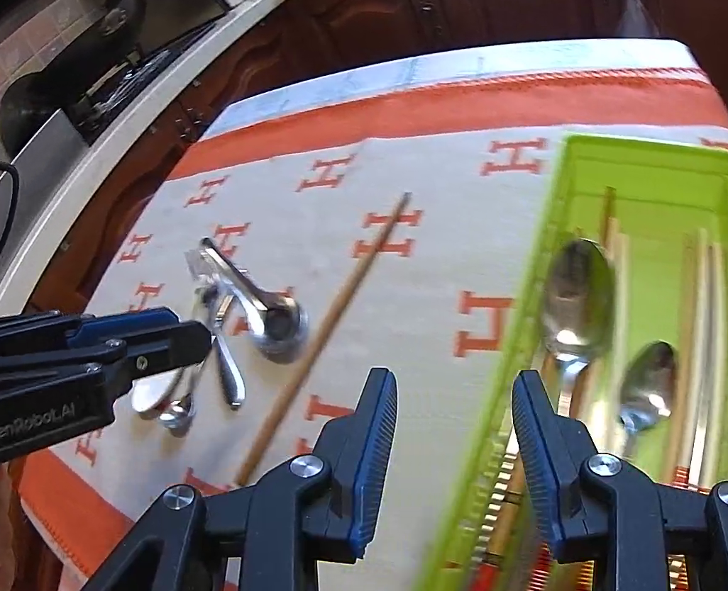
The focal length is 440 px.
<question>Which one's nearer, the stove @ (101, 90) or pixel (660, 57)?</question>
<answer>pixel (660, 57)</answer>
<question>What distance separates the large spoon @ (577, 302) from the camera (centimetres)? Number only.</question>
<answer>19</answer>
<question>Estimate the camera's range to the small spoon @ (647, 384). (in centimetres) Number only.</question>
<answer>17</answer>
<question>What's the distance from my viewpoint to the cream cloth @ (434, 189) (centimetres)? Number only.</question>
<answer>33</answer>
